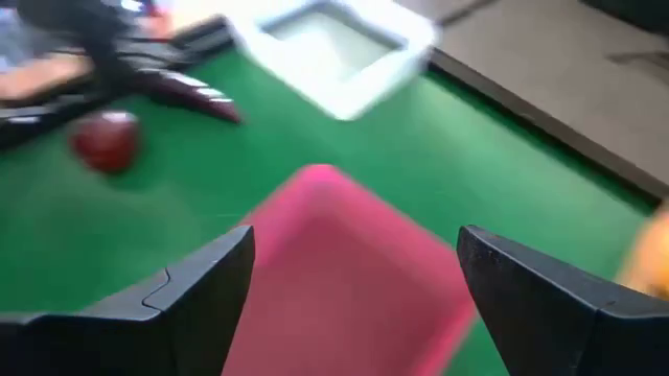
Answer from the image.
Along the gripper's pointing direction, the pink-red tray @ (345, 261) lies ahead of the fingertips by 20.1 centimeters.
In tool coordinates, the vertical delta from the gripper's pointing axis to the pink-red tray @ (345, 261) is 13.5 centimeters down.
